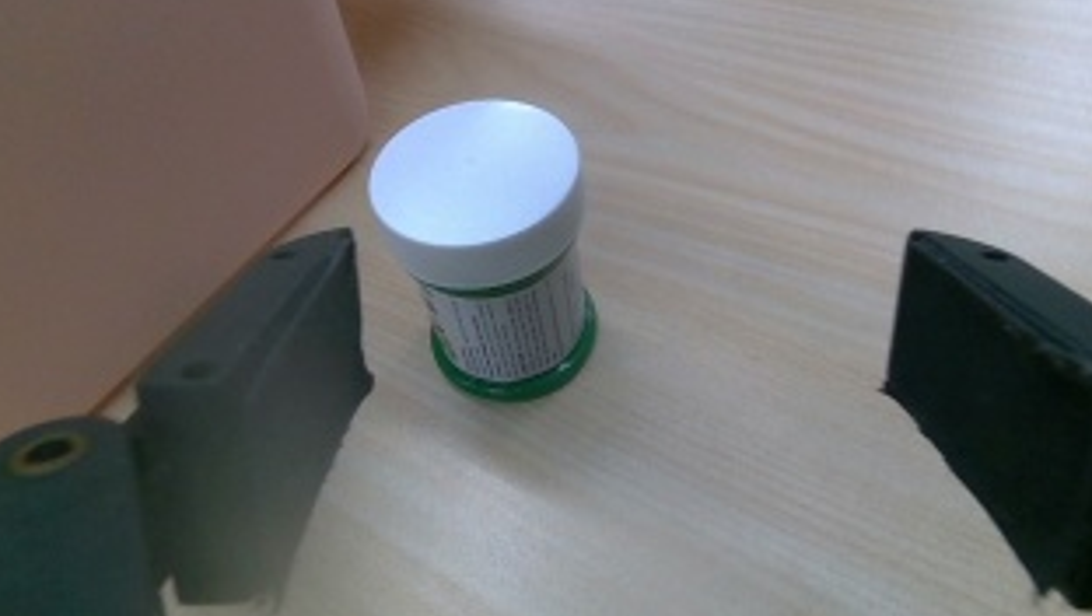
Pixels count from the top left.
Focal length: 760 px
I'd like the distance from the camera to the small jar at (474, 180).
Options: 139 mm | 223 mm
-> 139 mm
Does a 80 mm opening suffice to grasp the small jar at (474, 180) across its width?
Options: Yes | No
-> Yes
What's the biggest dimension of the small jar at (474, 180)?
Options: 32 mm | 64 mm
-> 64 mm
